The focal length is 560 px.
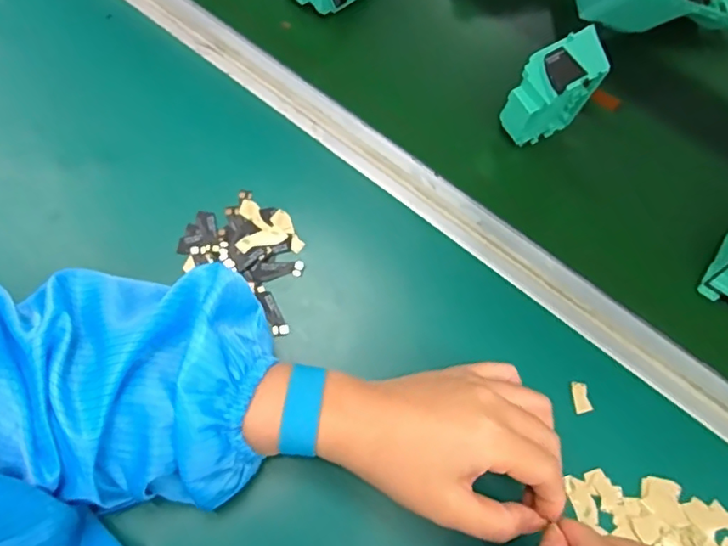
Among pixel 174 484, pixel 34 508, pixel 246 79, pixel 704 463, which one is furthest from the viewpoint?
pixel 246 79

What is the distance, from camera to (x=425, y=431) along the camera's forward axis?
0.30 m

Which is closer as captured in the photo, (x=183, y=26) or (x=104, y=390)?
(x=104, y=390)

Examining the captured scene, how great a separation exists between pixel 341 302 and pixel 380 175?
11.1 cm

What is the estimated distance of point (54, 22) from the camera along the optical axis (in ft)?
1.54

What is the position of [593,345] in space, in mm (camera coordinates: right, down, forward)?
(163, 51, 417)

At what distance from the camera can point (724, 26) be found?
0.51m

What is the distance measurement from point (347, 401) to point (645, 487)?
0.21 m

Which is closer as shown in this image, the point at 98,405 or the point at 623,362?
the point at 98,405

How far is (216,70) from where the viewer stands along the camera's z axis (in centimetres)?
46.4

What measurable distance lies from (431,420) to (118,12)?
43.4 centimetres

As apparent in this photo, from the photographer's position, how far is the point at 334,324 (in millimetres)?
405

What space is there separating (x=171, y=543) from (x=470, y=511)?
0.19 m

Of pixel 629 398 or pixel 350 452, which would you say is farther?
pixel 629 398

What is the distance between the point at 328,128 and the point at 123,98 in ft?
0.57

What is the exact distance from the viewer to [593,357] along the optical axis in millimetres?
414

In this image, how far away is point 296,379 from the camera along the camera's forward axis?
332mm

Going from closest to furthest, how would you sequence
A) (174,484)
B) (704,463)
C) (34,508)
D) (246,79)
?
1. (34,508)
2. (174,484)
3. (704,463)
4. (246,79)

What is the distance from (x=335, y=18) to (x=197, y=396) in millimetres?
367

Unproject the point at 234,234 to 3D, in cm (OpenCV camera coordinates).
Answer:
(-9.7, -2.9, 41.6)

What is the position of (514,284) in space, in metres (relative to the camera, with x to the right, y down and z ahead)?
(0.110, 0.008, 0.424)

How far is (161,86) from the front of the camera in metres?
0.46

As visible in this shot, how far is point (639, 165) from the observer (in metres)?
0.46
